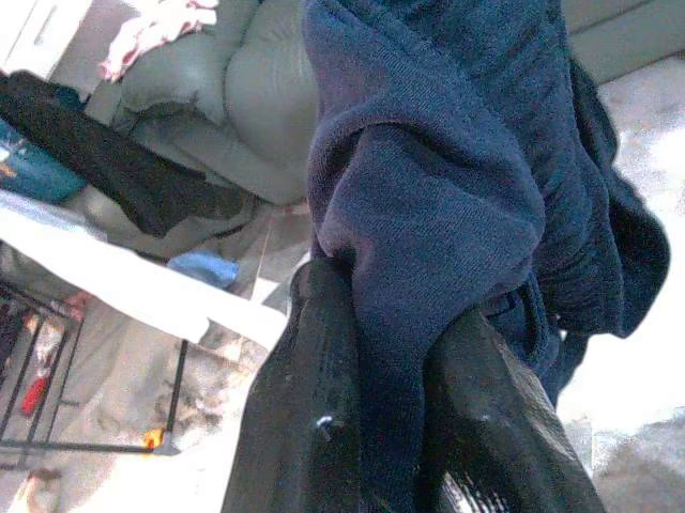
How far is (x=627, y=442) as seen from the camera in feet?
2.179

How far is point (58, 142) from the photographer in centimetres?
80.9

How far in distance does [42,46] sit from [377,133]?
124.5 cm

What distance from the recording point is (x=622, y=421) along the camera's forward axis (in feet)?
2.227

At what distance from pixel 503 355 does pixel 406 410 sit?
0.018 meters

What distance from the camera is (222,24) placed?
1014 mm

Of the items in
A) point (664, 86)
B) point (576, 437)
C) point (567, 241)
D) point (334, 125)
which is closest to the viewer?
point (334, 125)

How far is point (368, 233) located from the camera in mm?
74

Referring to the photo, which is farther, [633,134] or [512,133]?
[633,134]

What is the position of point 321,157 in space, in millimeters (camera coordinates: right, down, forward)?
(-5, -21, 94)

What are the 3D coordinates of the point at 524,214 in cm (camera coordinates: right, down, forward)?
(3.4, -0.8, 8.2)

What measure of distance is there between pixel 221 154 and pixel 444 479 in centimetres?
110.1

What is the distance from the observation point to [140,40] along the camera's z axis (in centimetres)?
93.8

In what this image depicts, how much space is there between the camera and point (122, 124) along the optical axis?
3.306 feet

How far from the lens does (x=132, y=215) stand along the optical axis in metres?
0.883

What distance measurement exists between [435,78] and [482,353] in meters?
0.050

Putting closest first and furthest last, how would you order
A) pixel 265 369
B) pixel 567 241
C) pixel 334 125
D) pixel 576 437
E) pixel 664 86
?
pixel 265 369 < pixel 334 125 < pixel 567 241 < pixel 576 437 < pixel 664 86

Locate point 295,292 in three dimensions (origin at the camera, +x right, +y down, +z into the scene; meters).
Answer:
(-0.009, 0.006, 0.075)

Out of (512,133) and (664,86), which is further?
(664,86)

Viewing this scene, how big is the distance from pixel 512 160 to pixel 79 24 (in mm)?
1207

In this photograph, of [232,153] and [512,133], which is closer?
[512,133]

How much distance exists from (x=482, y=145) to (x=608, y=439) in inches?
30.61

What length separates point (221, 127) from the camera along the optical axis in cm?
98.7
